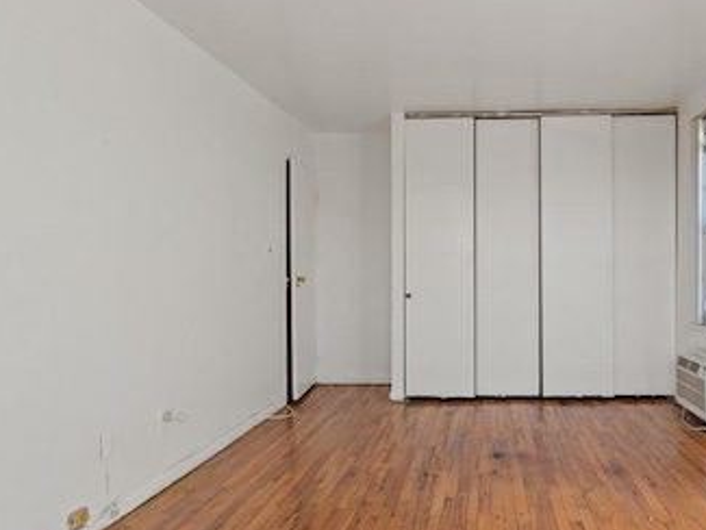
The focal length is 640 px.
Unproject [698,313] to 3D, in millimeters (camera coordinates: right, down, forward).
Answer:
(2790, 397, 4813)

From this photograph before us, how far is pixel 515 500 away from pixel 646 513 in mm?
634

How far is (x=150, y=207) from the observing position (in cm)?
366

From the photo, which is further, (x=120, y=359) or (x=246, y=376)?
(x=246, y=376)

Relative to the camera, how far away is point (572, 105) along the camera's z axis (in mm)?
5288

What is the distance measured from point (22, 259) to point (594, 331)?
4.39m

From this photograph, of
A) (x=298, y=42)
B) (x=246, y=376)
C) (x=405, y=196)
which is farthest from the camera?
(x=405, y=196)

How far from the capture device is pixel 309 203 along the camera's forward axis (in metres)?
6.47

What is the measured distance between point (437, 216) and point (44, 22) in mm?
3570

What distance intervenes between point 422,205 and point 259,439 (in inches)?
95.7

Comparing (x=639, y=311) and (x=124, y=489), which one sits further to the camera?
(x=639, y=311)

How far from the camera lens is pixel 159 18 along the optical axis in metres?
3.74

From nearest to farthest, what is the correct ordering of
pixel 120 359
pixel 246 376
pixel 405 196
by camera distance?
1. pixel 120 359
2. pixel 246 376
3. pixel 405 196

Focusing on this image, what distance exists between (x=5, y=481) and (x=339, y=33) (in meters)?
2.73

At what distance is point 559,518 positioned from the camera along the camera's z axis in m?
2.90

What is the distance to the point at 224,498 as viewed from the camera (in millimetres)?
3508

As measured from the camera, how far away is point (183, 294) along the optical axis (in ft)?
13.1

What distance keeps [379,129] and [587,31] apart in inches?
119

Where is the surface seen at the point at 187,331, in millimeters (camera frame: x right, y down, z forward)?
(-944, 394, 4043)

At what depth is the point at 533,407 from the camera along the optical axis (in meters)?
5.30

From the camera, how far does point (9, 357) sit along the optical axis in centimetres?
262

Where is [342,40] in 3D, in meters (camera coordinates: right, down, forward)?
(-0.04, -1.35, 3.93)

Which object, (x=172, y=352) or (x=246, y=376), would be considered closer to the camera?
(x=172, y=352)
